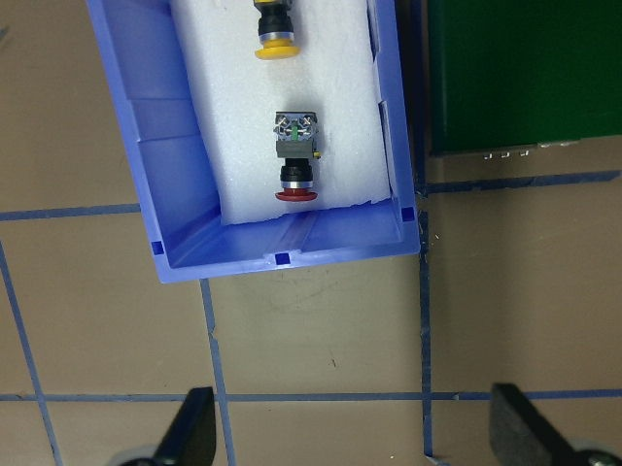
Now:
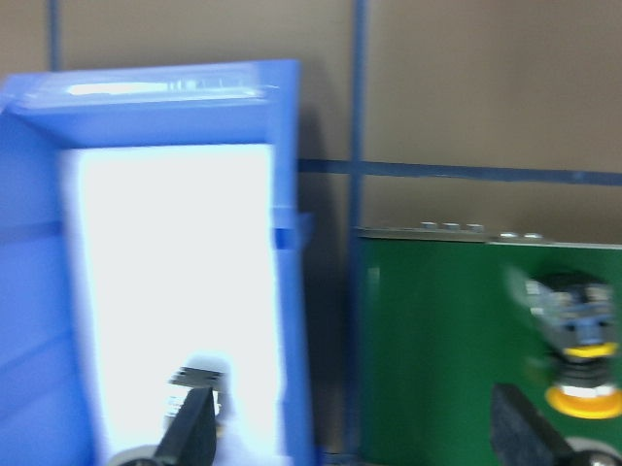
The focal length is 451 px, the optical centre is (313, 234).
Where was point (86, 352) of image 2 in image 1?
[205, 115]
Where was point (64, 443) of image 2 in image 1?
[202, 184]
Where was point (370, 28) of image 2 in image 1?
out of view
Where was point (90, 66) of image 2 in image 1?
out of view
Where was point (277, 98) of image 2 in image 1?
out of view
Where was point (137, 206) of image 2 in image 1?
out of view
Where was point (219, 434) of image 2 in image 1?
[321, 167]
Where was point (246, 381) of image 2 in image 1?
[338, 117]
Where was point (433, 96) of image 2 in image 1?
out of view
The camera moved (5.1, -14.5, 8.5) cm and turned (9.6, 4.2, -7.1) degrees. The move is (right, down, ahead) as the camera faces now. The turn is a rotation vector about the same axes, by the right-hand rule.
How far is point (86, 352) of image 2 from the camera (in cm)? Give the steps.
Same point in image 1: (205, 115)
Lens distortion: small
With the camera's turn undone = (205, 115) rotated by (-9.6, -4.2, 7.1) degrees = (184, 177)
Parallax in y = 177 - 352 = -175 px
Pixels from centre = 177 - 234 = -57 px
Depth = (focal length * move down - pixels from centre * move ahead) / parallax = (451 * (-14.5) - (-57) * 8.5) / (-175) = (-6539.5 - (-484.5)) / (-175) = -6055 / (-175) = 34.6 cm
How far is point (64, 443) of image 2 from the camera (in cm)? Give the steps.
Same point in image 1: (202, 184)
Lens distortion: small
With the camera's turn undone = (202, 184) rotated by (-9.6, -4.2, 7.1) degrees = (170, 244)
Parallax in y = 244 - 443 = -199 px
Pixels from centre = 244 - 234 = 10 px
Depth = (focal length * move down - pixels from centre * move ahead) / parallax = (451 * (-14.5) - 10 * 8.5) / (-199) = (-6539.5 - 85) / (-199) = -6624.5 / (-199) = 33.3 cm
